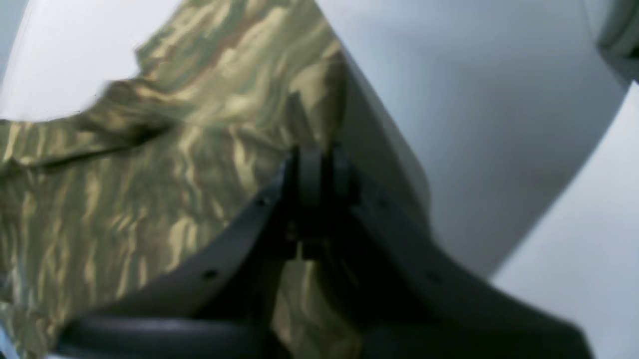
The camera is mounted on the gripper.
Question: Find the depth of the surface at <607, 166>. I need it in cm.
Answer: ~12.9 centimeters

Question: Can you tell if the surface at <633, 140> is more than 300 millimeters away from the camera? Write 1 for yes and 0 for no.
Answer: 0

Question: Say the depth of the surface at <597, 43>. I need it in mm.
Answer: ~136 millimeters

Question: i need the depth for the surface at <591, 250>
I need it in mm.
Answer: ~127 millimeters

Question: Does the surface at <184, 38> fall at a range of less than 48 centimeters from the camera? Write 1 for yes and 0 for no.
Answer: 1

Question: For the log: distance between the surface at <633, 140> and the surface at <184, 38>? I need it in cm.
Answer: ~31.0 centimeters

